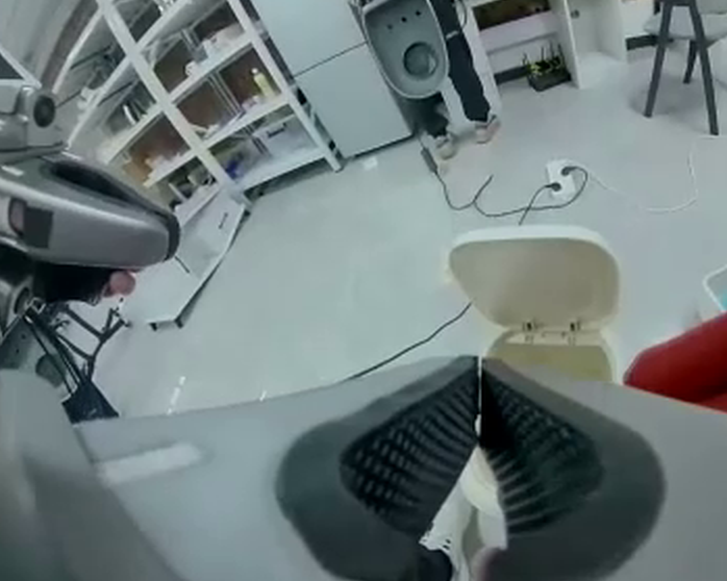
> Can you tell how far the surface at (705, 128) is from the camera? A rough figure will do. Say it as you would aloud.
Six hundred seventy-eight millimetres
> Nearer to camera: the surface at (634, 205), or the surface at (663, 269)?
The surface at (663, 269)
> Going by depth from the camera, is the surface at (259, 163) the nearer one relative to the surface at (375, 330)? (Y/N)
N
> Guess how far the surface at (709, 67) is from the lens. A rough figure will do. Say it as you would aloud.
Four hundred eighty-four millimetres
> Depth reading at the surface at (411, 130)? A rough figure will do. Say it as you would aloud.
One thousand eight hundred thirty-one millimetres
